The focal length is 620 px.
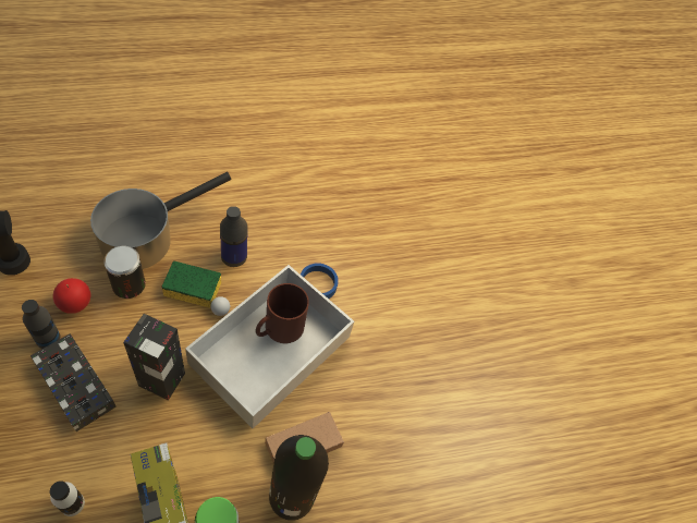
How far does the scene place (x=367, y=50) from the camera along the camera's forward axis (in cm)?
197.7

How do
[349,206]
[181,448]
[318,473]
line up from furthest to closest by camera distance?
[349,206], [181,448], [318,473]

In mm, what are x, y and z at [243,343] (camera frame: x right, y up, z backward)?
(-231, -181, -1347)

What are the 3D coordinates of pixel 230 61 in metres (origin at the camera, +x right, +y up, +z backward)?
(-0.359, 0.606, -1.859)

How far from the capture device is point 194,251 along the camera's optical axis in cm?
146.5

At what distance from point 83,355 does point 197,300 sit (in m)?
0.265

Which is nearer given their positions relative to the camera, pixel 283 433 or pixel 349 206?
pixel 283 433

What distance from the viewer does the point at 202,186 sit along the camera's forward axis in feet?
4.704

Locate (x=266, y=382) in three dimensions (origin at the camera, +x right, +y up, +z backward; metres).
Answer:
(-0.175, -0.258, -1.305)

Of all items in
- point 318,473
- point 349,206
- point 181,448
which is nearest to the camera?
point 318,473

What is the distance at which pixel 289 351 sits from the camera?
4.441 feet

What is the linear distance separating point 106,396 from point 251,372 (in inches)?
11.64

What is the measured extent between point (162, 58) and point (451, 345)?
1.194 m

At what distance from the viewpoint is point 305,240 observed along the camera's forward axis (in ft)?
5.021

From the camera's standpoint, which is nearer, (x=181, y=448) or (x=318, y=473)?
(x=318, y=473)

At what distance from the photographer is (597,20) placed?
2245 mm

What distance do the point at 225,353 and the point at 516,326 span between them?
2.227ft

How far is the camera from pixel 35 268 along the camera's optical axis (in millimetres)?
1376

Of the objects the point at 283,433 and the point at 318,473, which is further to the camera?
the point at 283,433

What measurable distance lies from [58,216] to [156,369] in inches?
22.38

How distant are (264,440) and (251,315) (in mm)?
286

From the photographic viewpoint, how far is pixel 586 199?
1.743m

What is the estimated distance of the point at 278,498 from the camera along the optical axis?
1.072 metres
